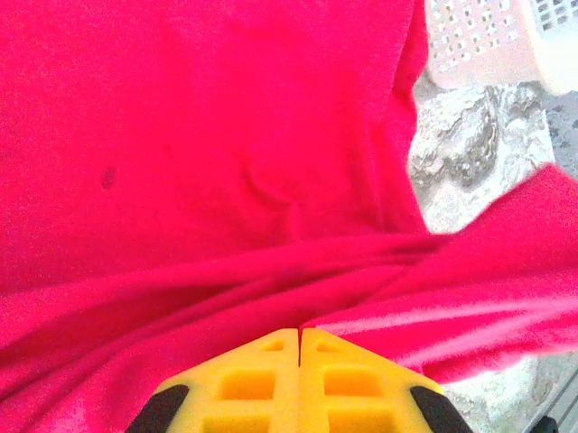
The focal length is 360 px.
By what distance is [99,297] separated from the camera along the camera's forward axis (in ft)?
0.524

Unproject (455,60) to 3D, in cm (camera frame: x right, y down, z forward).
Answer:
(13.9, -13.4, 30.0)

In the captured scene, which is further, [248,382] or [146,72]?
[146,72]

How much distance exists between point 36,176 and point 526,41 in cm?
30.6

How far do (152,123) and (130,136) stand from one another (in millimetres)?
14

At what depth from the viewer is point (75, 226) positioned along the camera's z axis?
17.7 cm

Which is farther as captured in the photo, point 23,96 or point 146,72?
point 146,72

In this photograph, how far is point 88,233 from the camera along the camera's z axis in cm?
17.9

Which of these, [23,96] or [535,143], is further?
[535,143]

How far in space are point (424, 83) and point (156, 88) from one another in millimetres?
250

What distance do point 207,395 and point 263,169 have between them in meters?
0.174

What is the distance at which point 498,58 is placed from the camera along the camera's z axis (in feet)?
0.868

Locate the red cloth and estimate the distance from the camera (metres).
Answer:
[209,135], 0.210 metres

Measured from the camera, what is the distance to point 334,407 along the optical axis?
5.8 cm

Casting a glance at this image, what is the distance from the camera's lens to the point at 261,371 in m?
0.070

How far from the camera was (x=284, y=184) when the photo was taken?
0.232 metres

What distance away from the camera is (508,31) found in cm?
24.5

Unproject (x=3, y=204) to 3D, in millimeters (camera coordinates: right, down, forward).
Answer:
(-134, -6, 162)
